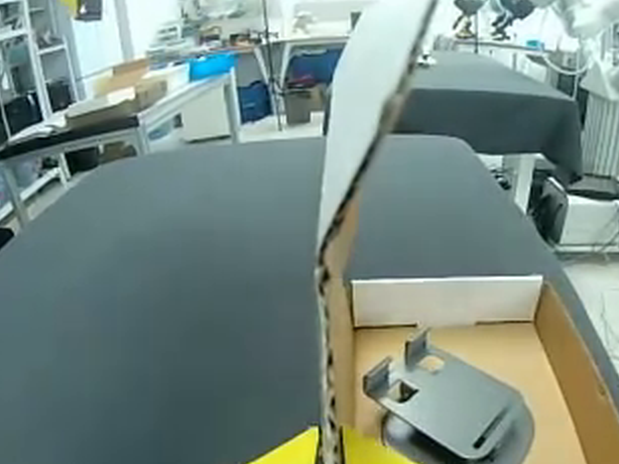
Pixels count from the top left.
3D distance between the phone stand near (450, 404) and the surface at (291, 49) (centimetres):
430.5
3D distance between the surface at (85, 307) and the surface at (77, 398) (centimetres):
12.1
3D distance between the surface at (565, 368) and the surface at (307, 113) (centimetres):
385.9
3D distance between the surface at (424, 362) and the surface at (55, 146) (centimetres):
150.5
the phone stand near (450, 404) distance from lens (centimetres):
22.2
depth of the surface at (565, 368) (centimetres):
23.2
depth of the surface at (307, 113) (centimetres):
389.5
